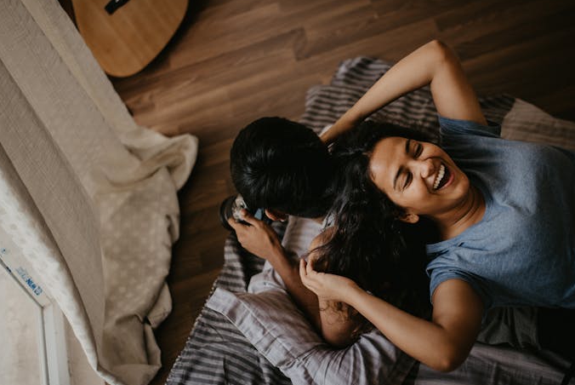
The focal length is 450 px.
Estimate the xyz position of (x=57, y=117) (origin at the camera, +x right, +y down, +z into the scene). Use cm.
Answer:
(-60, -19, 116)

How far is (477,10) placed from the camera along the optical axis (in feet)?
5.62

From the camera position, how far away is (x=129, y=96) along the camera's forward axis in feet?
6.00

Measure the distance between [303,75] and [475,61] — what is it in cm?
63

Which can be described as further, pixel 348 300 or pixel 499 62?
pixel 499 62

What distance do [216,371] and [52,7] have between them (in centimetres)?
99

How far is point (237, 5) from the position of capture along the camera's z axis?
6.32 ft

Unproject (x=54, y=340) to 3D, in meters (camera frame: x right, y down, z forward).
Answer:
(-0.63, 0.40, 1.21)

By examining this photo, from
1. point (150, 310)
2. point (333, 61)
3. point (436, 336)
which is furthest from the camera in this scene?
point (333, 61)

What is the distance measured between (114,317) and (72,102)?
0.62 meters

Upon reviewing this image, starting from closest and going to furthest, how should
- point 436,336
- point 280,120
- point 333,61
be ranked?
1. point 436,336
2. point 280,120
3. point 333,61

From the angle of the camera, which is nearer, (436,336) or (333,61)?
(436,336)

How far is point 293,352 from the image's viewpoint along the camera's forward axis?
1.02 m

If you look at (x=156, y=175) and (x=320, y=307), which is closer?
(x=320, y=307)

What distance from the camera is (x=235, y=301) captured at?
43.0 inches

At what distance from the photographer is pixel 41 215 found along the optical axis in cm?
87

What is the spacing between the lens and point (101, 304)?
1174 millimetres

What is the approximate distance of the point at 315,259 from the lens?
3.33 ft

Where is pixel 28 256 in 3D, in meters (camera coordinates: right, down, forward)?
(-0.52, 0.13, 0.90)

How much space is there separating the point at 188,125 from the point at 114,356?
869 millimetres

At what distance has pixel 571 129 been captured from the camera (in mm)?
1300

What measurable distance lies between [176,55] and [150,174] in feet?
1.96

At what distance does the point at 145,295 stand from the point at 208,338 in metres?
0.29
